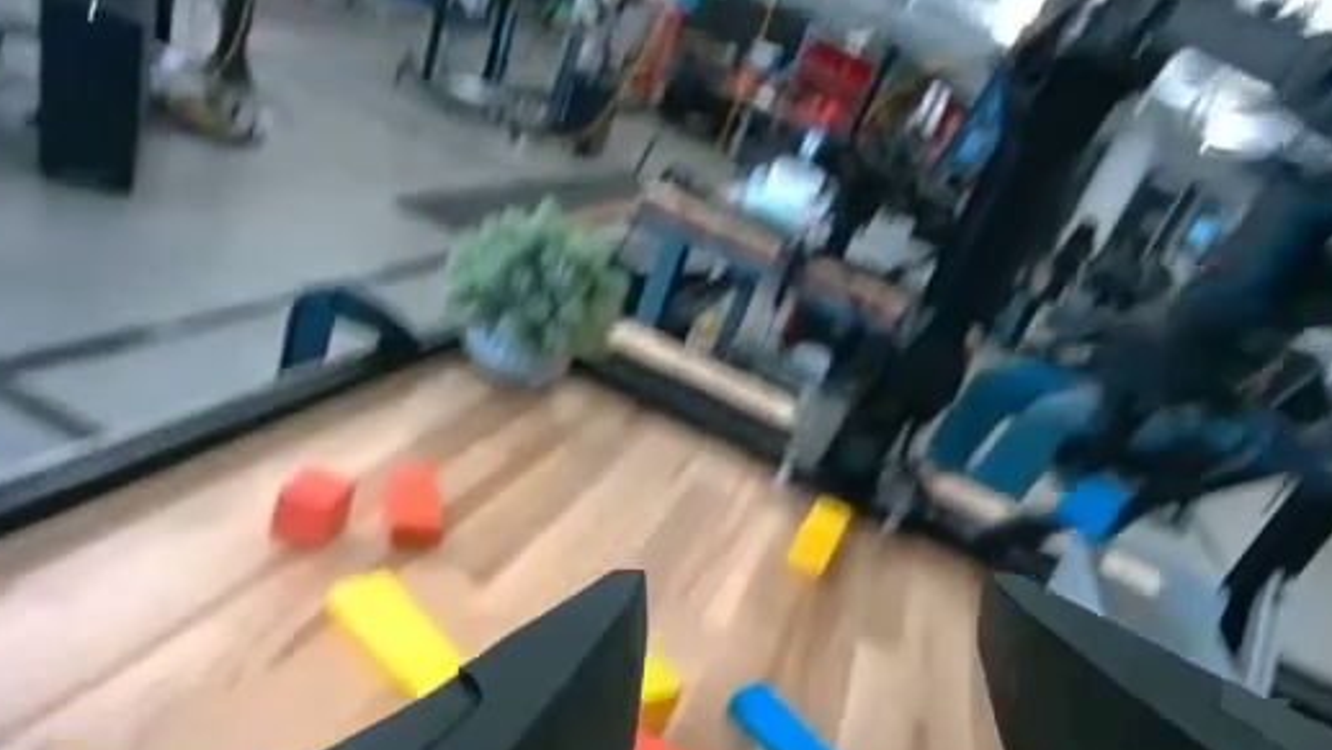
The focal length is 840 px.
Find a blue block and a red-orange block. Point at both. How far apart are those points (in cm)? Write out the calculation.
Blue block: at (761, 715), depth ≈ 46.6 cm
Red-orange block: at (315, 498), depth ≈ 45.2 cm
Difference in the image plane ≈ 27.1 cm
Depth difference = 46.6 - 45.2 = 1.4 cm
Total distance = √(difference in the image plane² + depth difference²) = √(27.1² + 1.4²) = 27.1 cm
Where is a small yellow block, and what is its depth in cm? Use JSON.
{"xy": [663, 684], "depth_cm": 43.3}
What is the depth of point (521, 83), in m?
5.432
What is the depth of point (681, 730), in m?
0.451
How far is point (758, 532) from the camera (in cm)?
67.3
